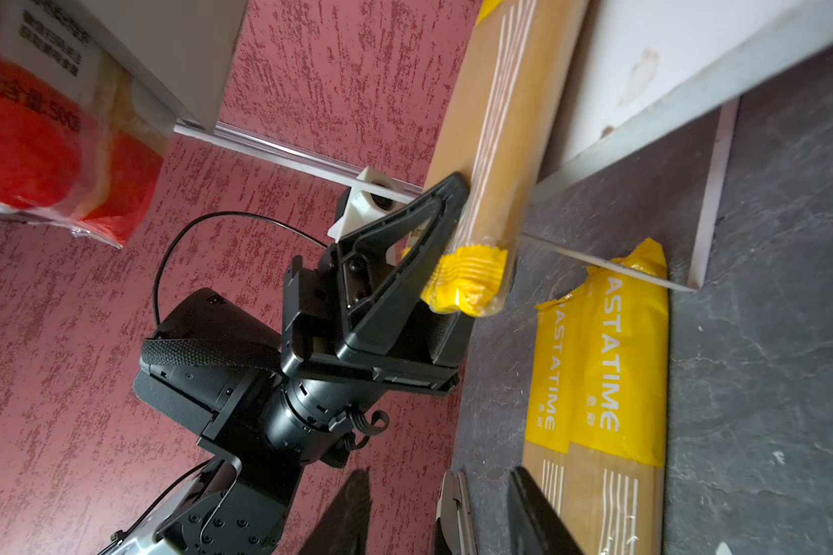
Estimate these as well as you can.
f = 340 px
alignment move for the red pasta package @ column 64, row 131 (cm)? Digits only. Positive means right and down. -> [-12.7, -8.3]
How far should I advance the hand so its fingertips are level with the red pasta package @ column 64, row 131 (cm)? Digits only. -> 6.3
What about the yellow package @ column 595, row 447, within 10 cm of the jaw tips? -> no
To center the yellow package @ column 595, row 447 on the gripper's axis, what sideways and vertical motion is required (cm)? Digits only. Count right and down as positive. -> [12.4, 12.7]
